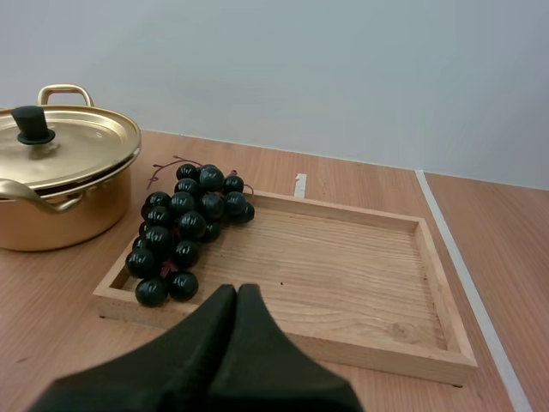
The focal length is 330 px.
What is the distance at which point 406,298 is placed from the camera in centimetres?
27.1

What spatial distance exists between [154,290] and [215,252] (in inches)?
3.26

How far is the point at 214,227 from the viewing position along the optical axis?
27.5 cm

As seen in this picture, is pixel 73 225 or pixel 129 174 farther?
pixel 129 174

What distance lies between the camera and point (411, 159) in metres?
0.464

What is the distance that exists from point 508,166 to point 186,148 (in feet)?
1.456

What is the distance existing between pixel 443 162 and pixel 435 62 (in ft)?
0.456

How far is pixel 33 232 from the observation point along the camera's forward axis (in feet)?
0.862

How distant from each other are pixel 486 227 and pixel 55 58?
1.942ft

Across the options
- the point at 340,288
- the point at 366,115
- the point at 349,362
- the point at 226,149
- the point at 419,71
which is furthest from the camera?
the point at 226,149

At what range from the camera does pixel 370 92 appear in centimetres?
41.7

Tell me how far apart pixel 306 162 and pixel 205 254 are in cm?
22.5

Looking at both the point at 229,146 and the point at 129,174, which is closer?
the point at 129,174

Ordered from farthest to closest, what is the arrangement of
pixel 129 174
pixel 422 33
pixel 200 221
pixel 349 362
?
pixel 422 33 > pixel 129 174 > pixel 200 221 > pixel 349 362

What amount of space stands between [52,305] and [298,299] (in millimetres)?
184

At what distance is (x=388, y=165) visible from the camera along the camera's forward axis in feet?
1.556

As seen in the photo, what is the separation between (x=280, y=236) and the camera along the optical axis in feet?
1.039

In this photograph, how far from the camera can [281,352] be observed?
0.069m

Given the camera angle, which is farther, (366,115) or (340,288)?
(366,115)

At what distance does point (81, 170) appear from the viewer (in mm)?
262

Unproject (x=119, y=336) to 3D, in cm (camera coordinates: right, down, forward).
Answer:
(-11.0, 8.8, 23.0)

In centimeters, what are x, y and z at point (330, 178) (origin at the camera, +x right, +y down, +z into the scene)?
(7.0, -3.9, 43.1)

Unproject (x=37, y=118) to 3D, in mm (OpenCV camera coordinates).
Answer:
(-198, -76, 273)
